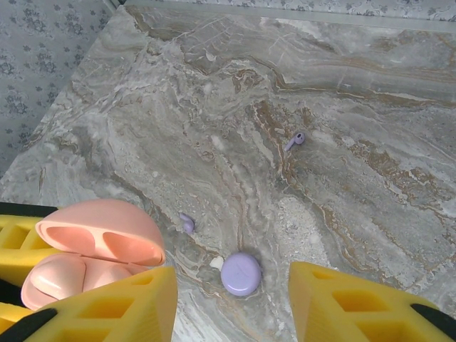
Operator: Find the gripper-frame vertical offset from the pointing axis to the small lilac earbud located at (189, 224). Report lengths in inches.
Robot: 6.3 in down
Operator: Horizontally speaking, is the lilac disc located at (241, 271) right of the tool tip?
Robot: Yes
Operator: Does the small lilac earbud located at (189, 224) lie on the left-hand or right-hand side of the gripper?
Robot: Left
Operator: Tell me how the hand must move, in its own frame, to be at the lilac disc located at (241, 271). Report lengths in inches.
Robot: 0.6 in right, then 7.0 in down, then 7.1 in forward
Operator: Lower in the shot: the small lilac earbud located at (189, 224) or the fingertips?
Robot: The fingertips
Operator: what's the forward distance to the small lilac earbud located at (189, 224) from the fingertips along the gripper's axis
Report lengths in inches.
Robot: Around 9.8 in
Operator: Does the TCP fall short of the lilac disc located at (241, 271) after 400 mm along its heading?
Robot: No
